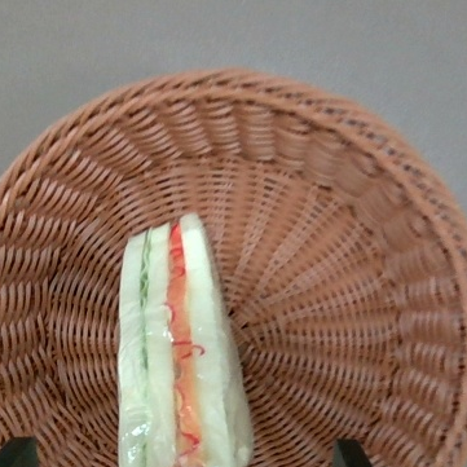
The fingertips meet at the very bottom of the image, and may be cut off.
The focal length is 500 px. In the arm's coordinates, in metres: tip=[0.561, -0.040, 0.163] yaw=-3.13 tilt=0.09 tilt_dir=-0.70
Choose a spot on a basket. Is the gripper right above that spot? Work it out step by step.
Basket: pixel (365, 227)
Going straight down, the gripper lands at: (206, 391)
Gap right in the image ≈ 0.086 m
Gap up in the image ≈ 0.071 m
Image right, in the arm's axes = (cos(yaw), sin(yaw)) = (cos(-3.13), sin(-3.13)) = (-1.000, -0.012)
Image up, in the arm's axes = (-sin(yaw), cos(yaw)) = (0.012, -1.000)
Move = gap right × image right + gap up × image up = 0.086 × (-1.000, -0.012) + 0.071 × (0.012, -1.000) = (-0.085, -0.072) m
New position = tip + move = (0.561, -0.040) + (-0.085, -0.072) = (0.476, -0.112) m
Length of the move = √((-0.085)² + (-0.072)²) = 0.111 m
Lined up (within 0.02 m)? 0.111 ≥ 0.02, so no
